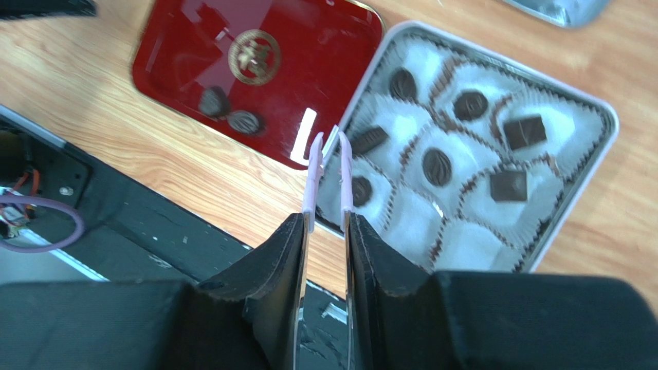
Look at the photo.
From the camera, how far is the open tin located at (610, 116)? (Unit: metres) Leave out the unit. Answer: 0.237
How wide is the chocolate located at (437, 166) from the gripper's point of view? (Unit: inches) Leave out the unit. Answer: 1.0
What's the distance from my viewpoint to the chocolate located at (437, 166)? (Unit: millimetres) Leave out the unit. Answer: 290
